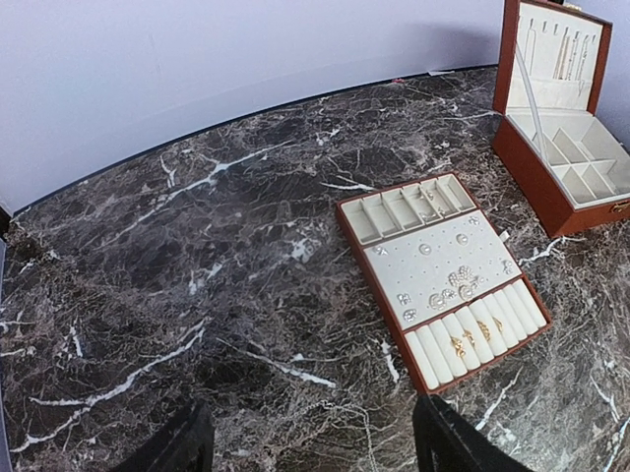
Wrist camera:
In this photo, of point x=220, y=58 and point x=303, y=349, the more distant one is point x=220, y=58.
In this photo, of point x=447, y=395 and point x=491, y=196, the more distant one is point x=491, y=196.
In this photo, of point x=378, y=192 and point x=99, y=148, the more distant one is point x=99, y=148.
From the viewpoint of this photo, point x=362, y=122 is 46.5 centimetres away.
The actual distance between point x=447, y=395 and point x=99, y=148 is close to 53.9 centimetres.
The vector from point x=378, y=192 to point x=491, y=196 has a length of 15.9 centimetres.
In the real scene, point x=362, y=122 and point x=220, y=58 are separated by 22.3 centimetres, point to point.
